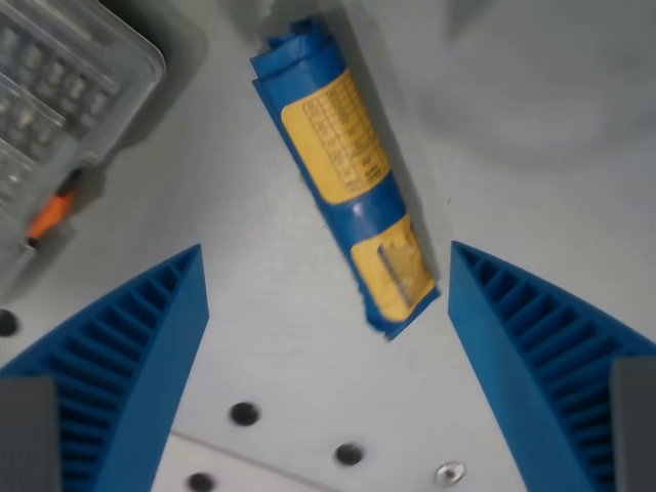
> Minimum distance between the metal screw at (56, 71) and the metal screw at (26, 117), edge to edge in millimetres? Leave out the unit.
15
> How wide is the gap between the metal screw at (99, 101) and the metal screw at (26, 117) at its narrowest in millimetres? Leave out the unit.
23
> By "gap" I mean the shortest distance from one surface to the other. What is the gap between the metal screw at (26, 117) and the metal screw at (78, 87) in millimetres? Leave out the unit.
18
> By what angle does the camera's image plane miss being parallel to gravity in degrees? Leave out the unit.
65
